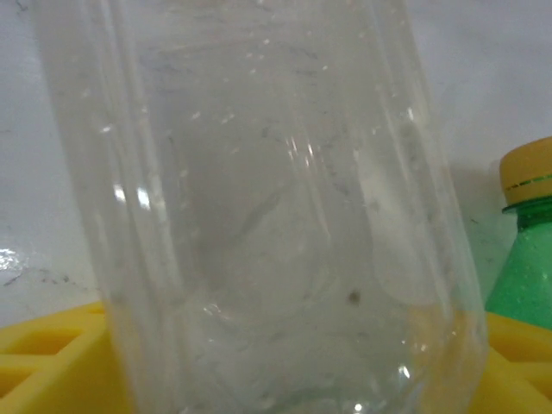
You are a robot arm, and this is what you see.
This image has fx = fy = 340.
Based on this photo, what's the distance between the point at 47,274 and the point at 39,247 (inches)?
Roughly 0.3 in

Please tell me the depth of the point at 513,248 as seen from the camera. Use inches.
Roughly 4.0 in

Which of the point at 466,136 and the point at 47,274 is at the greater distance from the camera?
The point at 466,136

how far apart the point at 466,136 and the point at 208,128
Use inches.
Roughly 3.6 in

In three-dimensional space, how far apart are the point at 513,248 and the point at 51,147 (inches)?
Roughly 5.4 in

